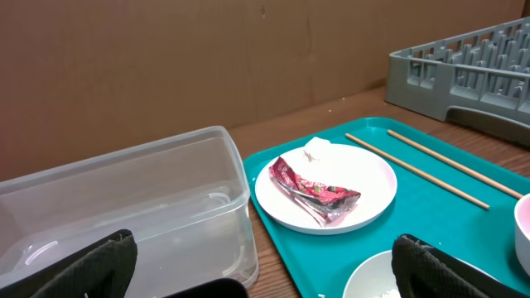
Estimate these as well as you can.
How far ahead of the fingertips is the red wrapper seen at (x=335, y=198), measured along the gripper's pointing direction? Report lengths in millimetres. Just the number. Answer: 199
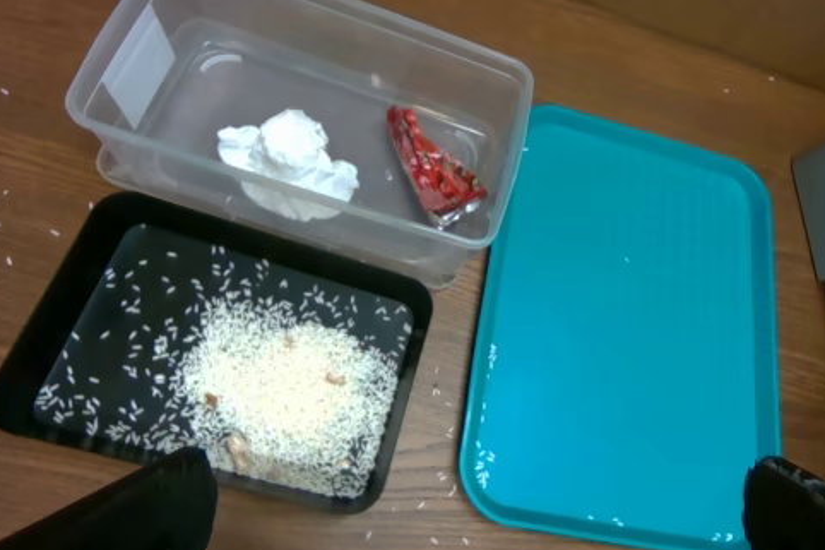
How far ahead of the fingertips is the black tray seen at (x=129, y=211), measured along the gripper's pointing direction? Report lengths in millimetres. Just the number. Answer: 345
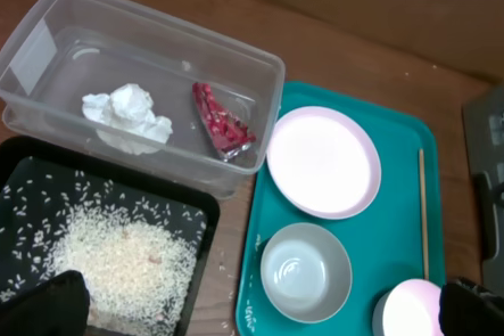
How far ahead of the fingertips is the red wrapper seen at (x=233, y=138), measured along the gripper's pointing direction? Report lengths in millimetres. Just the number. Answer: 406
